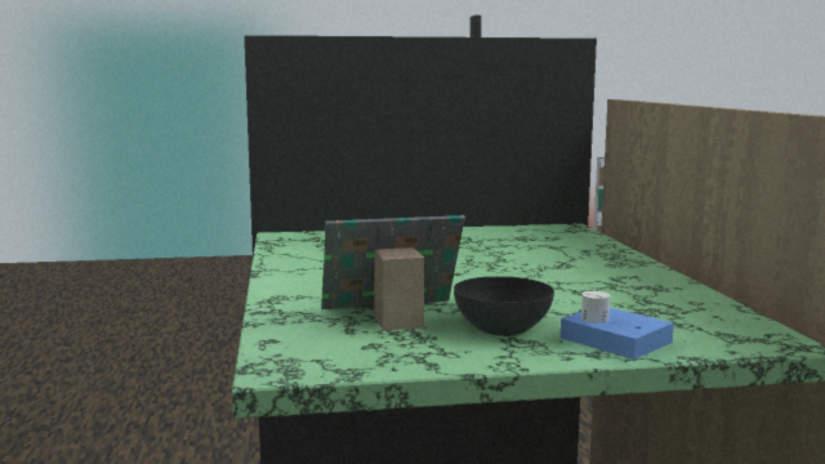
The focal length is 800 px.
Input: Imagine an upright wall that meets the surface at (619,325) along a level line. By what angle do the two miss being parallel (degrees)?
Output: 90°
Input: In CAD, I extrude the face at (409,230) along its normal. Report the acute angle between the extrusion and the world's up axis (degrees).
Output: 62°
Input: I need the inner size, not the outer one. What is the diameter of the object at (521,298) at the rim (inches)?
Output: 5 inches
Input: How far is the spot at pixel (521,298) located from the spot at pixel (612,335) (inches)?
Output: 6 inches
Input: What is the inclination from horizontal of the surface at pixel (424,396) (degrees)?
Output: 90°
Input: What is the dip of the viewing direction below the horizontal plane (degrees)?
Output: 11°
